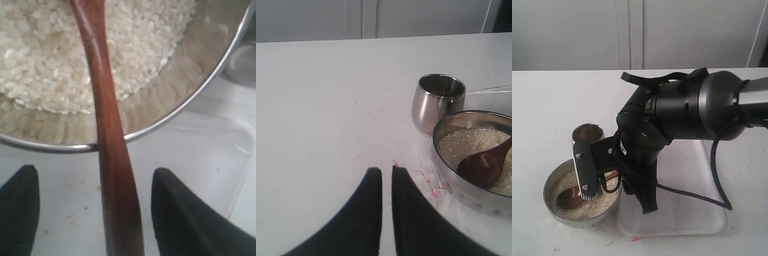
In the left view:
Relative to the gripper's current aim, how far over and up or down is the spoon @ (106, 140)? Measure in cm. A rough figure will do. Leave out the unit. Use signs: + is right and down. +0, -3
